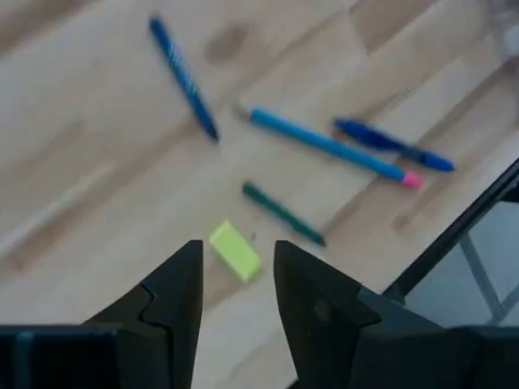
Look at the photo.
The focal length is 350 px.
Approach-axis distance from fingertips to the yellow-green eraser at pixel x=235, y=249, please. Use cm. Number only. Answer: 13.5
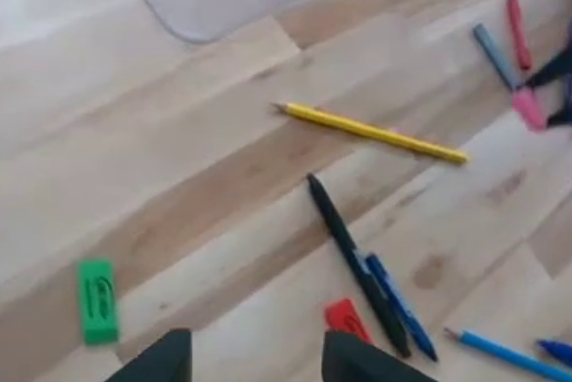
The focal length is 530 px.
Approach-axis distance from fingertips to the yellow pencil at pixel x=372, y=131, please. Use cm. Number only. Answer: 31.5
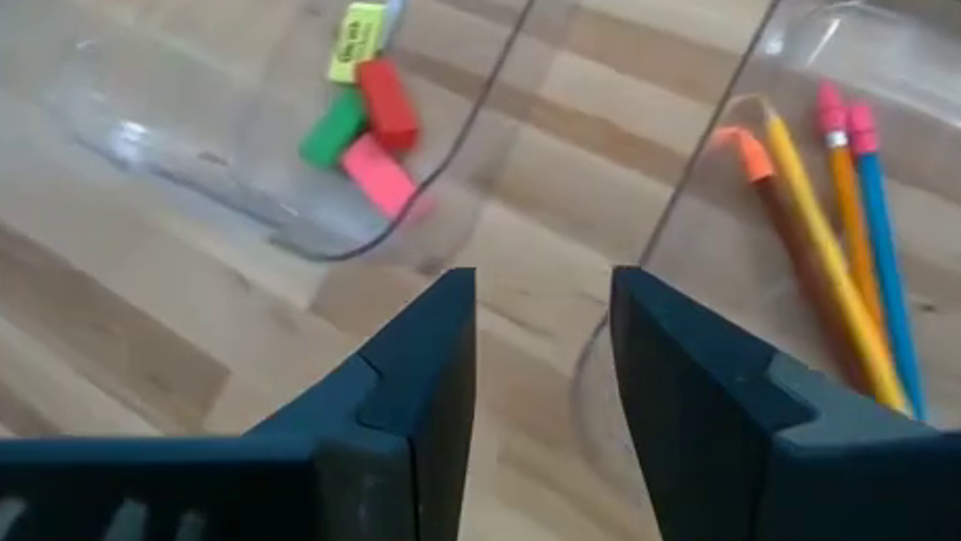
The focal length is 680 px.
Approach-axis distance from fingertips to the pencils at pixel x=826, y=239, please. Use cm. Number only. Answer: 17.3
